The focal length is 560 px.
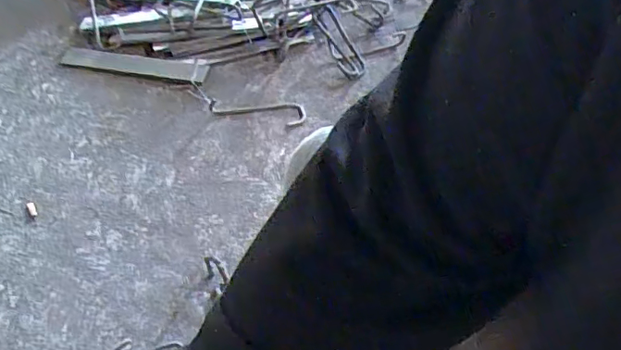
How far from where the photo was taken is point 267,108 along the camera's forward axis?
1.165 metres

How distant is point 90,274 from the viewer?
0.947 meters

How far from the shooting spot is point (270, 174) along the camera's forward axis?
1060 mm

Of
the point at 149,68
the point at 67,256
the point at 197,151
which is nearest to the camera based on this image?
the point at 67,256

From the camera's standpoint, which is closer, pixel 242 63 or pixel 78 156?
pixel 78 156

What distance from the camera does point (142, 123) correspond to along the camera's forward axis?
3.788ft

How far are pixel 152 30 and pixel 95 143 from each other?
0.328m

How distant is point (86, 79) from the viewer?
124.1cm

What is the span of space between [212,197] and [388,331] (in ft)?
2.454

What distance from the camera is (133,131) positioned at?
1.140 metres

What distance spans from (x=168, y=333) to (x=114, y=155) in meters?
0.409

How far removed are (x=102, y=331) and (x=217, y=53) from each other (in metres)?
0.651

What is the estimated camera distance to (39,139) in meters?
1.135

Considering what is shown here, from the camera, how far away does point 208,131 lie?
113.4 centimetres

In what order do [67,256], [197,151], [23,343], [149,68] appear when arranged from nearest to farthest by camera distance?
[23,343] → [67,256] → [197,151] → [149,68]

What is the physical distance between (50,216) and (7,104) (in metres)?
0.329

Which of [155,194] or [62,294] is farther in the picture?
[155,194]

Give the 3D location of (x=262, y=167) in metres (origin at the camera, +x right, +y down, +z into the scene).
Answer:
(-0.093, -0.015, 1.070)

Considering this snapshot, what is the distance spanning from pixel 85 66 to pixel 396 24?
28.52 inches

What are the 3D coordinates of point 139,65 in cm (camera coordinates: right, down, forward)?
(-38.8, -24.8, 126.1)

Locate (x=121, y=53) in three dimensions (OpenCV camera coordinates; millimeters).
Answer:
(-442, -285, 1304)

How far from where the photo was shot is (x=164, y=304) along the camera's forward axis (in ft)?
2.995

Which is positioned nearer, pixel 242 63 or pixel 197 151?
pixel 197 151
